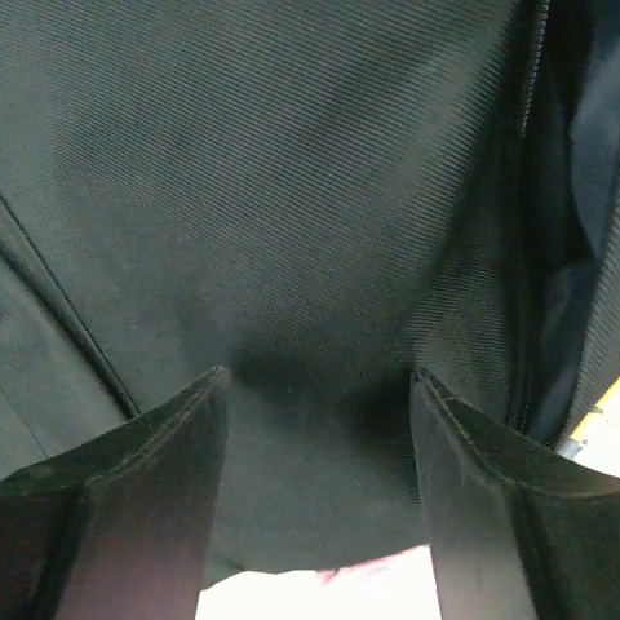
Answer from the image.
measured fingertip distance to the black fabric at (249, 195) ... 56 millimetres
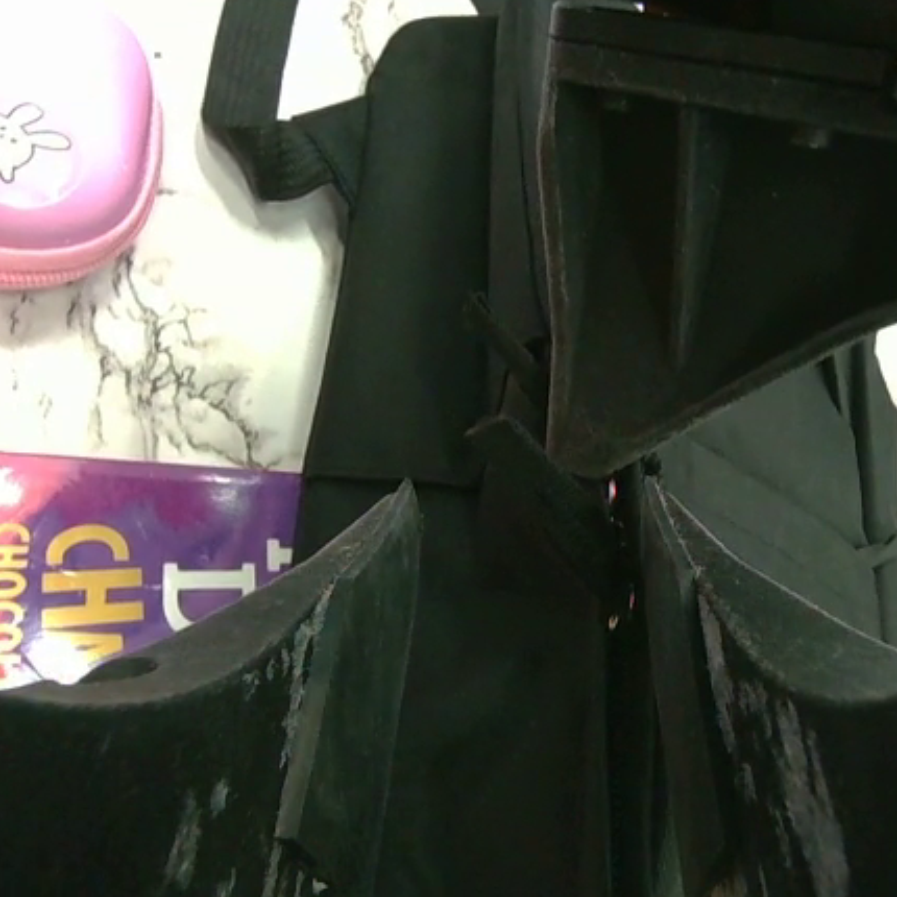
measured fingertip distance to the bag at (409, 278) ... 139 millimetres
